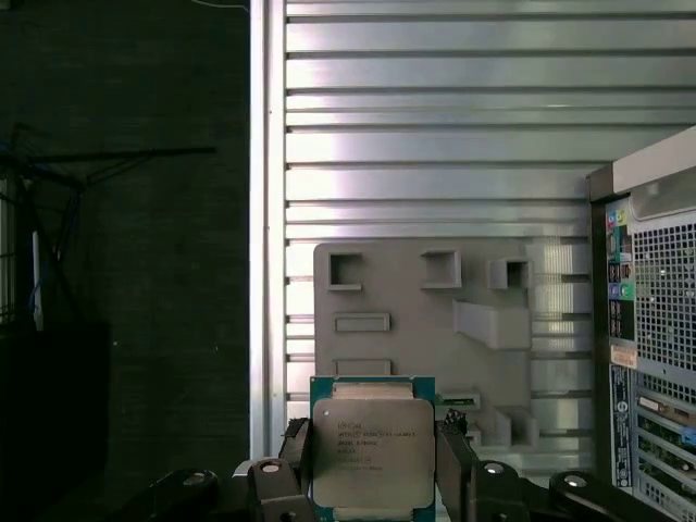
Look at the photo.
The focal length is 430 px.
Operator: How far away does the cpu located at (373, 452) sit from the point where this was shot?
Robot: 150 mm
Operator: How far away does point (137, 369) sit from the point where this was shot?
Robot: 1265 mm
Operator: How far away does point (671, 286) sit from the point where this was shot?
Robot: 338 mm
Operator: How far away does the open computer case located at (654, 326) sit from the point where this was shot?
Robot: 362 mm
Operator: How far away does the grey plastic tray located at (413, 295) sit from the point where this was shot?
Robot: 435 mm
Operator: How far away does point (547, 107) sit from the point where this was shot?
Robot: 448 mm
